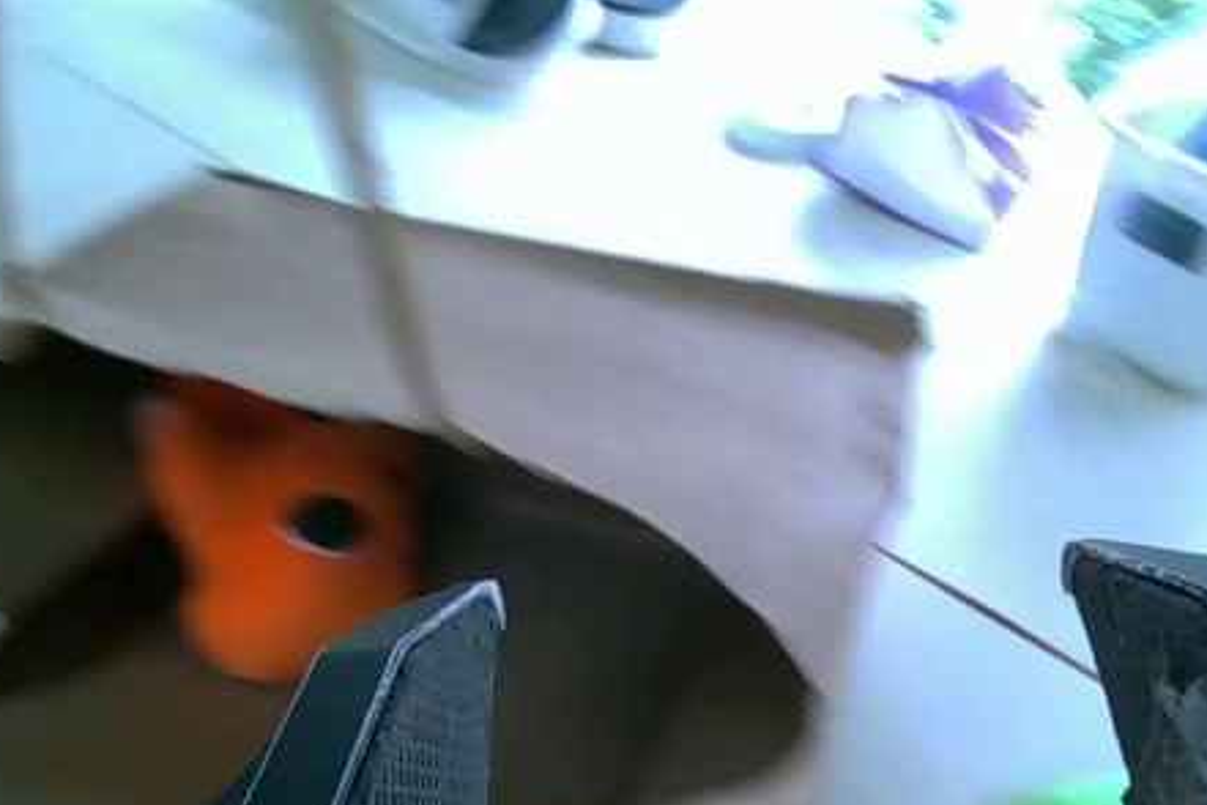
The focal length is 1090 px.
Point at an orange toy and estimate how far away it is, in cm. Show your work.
Pixel: (280, 505)
Endpoints: (171, 531), (411, 524)
Span in pixels = √((411 - 171)² + (531 - 524)²) = 240 px
Actual span ≈ 5.7 cm
Depth = focal length × actual span / span in pixels = 1090 × 5.7 / 240 = 25.9 cm
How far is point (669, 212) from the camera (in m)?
0.513
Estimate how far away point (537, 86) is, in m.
0.593
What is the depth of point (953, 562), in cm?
34.9
